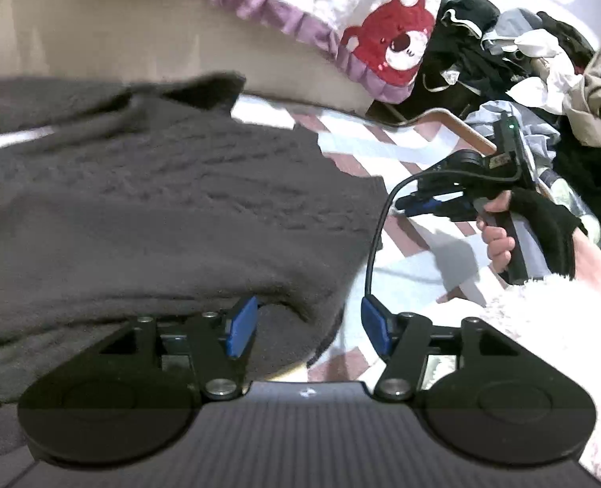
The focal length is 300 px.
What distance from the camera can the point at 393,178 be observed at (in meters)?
0.525

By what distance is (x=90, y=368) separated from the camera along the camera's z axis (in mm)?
58

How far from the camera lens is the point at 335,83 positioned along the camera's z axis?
0.555m

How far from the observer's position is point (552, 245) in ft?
0.681

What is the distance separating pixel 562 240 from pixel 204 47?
1.760 ft

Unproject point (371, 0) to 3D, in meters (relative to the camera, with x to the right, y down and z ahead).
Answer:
(0.127, -0.447, 0.400)

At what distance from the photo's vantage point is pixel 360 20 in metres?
0.433

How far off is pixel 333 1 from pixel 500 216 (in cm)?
41.1

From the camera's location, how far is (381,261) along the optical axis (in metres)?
0.357

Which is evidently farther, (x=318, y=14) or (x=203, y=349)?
(x=318, y=14)

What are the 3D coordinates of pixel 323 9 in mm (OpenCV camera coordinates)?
(35, -376, 369)

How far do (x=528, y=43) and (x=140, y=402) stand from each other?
0.855 meters

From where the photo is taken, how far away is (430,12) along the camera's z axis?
0.445 meters

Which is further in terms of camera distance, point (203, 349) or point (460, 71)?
point (460, 71)

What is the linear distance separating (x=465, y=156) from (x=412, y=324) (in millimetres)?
272

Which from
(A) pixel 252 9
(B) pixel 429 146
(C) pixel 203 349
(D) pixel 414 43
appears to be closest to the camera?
(C) pixel 203 349

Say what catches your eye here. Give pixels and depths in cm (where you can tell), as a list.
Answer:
- dark grey cable-knit sweater (163, 208)
- beige headboard (143, 39): 31.7 cm
- white fluffy sleeve (540, 316)

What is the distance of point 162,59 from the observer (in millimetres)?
361
